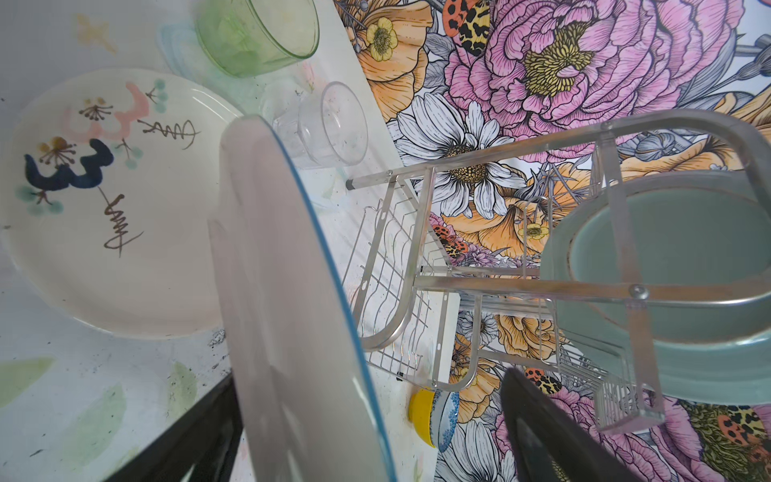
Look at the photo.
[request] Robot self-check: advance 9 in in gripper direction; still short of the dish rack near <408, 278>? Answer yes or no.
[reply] no
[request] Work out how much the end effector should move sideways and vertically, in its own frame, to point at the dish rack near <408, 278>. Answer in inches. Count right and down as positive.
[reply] [1.5, 3.2]
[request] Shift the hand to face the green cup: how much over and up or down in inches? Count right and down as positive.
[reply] [-3.7, -4.8]
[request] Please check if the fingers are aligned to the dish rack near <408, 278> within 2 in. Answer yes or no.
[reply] no
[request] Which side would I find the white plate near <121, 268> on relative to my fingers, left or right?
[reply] left
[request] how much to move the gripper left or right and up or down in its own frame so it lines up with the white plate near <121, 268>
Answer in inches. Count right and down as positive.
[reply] [-7.4, 1.0]
